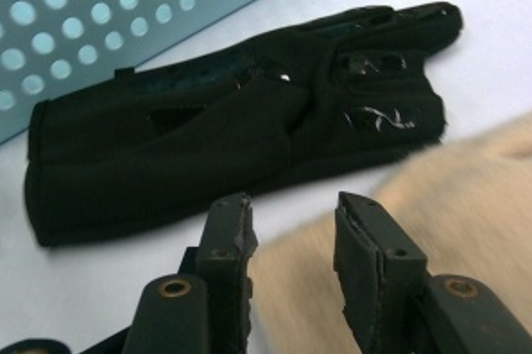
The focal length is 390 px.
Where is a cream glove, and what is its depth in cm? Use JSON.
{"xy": [514, 201], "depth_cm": 12.3}
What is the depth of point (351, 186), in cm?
16.8
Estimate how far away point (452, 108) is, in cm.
18.3
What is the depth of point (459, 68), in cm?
19.5
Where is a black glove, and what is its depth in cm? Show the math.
Position in the image: (308, 104)
Endpoints: (26, 179), (422, 71)
Size in the image = √((422 − 26)² + (179 − 71)²) = 410 px
Actual size ≈ 17.9 cm
Distance = focal length × actual size ÷ size in the image = 390 × 17.9 ÷ 410 = 17.0 cm
